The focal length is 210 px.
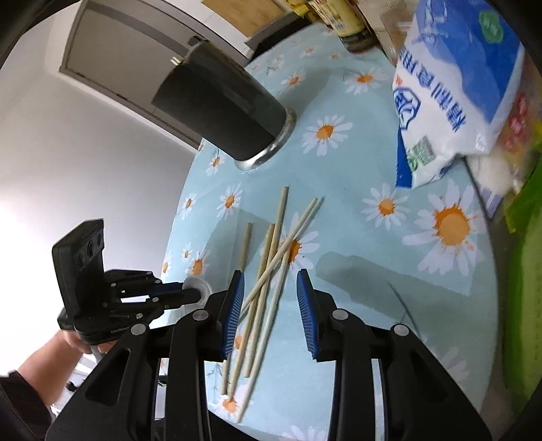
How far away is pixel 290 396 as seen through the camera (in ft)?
0.404

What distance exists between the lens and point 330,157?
189 millimetres

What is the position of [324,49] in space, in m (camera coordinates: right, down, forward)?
(0.110, -0.346, 0.291)

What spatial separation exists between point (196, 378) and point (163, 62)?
1.544 meters

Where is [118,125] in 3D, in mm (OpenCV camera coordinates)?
(-1178, -777, 1175)

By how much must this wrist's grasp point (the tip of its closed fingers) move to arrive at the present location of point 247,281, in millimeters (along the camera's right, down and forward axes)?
(-23, 21, 74)

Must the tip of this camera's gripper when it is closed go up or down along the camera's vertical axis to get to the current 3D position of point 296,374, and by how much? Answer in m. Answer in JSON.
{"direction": "down", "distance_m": 0.079}

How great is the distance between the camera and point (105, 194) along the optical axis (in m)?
1.084

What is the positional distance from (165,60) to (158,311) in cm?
146.4

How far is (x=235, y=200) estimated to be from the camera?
27.4 cm

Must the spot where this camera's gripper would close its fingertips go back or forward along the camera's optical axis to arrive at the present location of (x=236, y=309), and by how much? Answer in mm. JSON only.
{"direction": "back", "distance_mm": 32}

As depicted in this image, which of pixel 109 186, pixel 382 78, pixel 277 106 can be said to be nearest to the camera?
pixel 382 78

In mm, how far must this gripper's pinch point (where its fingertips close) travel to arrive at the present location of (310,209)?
79

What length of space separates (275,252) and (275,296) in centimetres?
4.2

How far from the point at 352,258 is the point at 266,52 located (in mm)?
739

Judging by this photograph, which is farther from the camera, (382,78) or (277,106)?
(277,106)

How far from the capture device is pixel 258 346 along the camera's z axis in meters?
0.164

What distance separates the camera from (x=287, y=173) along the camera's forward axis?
22.4 cm

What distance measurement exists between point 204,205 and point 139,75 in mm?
1430

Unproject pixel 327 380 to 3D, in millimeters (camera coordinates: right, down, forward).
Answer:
(41, 111, 113)

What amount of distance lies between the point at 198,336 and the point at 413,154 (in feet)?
0.547

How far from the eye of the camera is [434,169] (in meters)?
0.104

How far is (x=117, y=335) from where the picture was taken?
130mm

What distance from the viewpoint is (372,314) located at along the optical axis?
115 millimetres

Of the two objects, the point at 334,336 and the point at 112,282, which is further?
the point at 112,282

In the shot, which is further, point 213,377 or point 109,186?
point 109,186

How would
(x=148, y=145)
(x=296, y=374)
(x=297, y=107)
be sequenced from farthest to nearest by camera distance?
(x=148, y=145), (x=297, y=107), (x=296, y=374)
